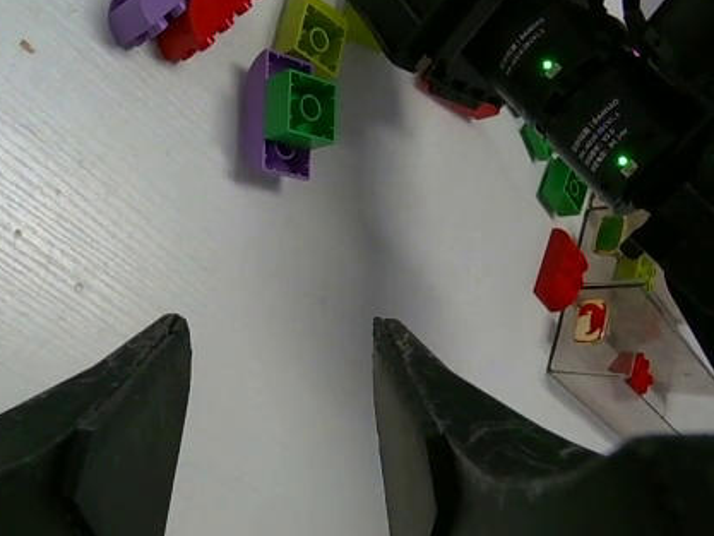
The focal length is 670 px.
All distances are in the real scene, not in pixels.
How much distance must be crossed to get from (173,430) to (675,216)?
0.750 feet

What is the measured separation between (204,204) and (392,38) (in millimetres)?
138

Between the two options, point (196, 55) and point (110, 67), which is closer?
point (110, 67)

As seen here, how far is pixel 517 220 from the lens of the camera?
0.533m

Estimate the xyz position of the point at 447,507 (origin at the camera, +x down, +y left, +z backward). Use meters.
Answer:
(0.026, -0.010, -0.073)

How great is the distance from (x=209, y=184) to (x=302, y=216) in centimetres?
6.2

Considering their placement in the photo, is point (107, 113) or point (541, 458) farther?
point (107, 113)

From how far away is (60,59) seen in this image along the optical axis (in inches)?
11.19

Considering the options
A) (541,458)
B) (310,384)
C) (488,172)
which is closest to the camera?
(541,458)

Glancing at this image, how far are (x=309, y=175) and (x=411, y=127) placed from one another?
0.124 meters

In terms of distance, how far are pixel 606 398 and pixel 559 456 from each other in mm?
529

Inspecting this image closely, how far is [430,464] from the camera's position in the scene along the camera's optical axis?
81mm

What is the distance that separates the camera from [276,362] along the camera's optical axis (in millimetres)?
360

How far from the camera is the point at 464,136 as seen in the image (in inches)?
19.30

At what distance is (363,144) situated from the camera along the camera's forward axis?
416mm

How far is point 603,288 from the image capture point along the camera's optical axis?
55.2cm

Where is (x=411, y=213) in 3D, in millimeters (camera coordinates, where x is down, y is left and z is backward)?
(-36, -35, -445)

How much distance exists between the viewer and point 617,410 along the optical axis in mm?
580

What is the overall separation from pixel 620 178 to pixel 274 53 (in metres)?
0.175

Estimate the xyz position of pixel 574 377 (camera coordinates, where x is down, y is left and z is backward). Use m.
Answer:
(0.088, -0.173, -0.553)

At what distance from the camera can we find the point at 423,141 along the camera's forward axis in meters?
0.458

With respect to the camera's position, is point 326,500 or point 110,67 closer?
point 110,67

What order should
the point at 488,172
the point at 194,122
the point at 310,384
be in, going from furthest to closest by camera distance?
the point at 488,172
the point at 310,384
the point at 194,122
